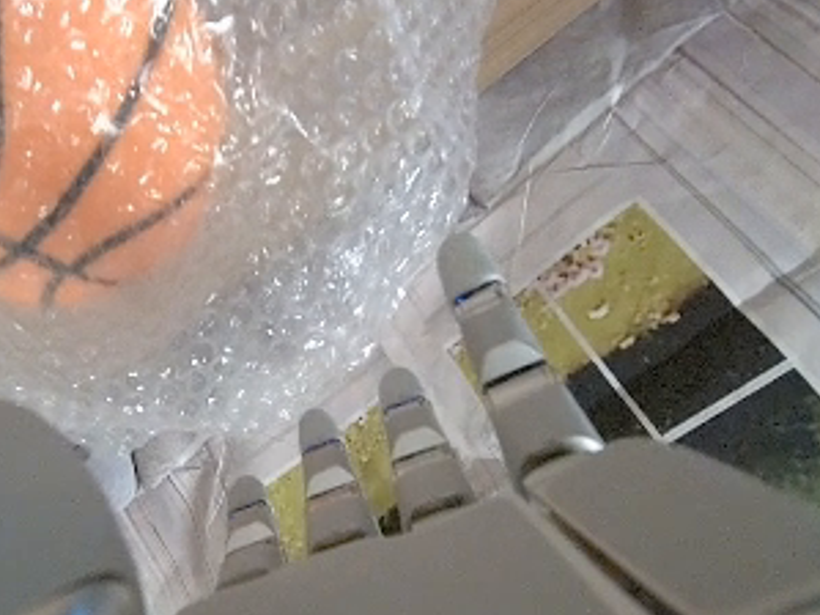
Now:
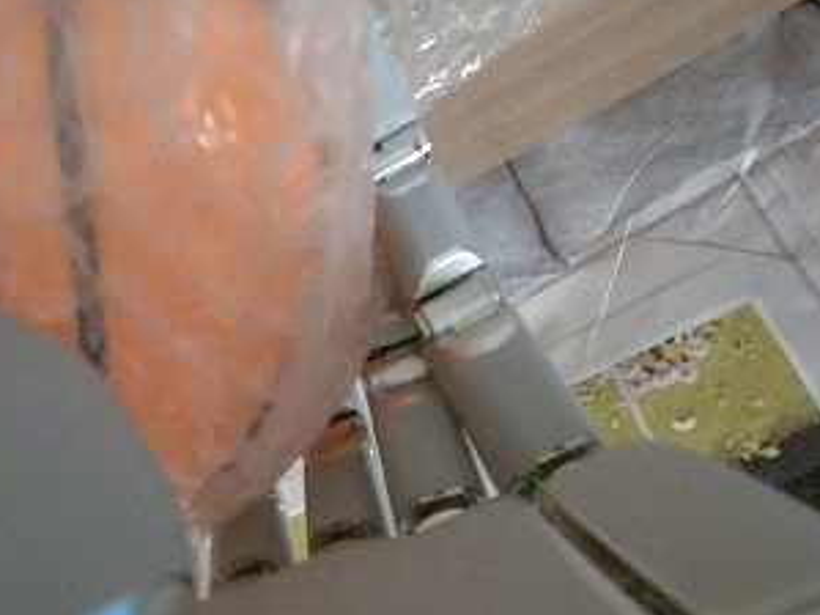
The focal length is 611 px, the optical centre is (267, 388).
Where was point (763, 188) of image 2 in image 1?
[631, 113]
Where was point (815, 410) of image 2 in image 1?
[702, 275]
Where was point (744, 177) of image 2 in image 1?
[615, 108]
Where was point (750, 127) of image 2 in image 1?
[613, 71]
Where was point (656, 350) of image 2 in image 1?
[567, 257]
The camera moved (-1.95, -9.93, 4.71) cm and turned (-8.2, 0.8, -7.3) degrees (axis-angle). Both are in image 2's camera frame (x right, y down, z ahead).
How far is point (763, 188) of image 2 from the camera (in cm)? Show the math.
Same point in image 1: (631, 113)
Lens distortion: small, but non-square pixels can throw off triangulation
Depth: about 38.2 cm
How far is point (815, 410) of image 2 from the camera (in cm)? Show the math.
Same point in image 1: (702, 275)
Lens distortion: small, but non-square pixels can throw off triangulation
Depth: about 33.7 cm
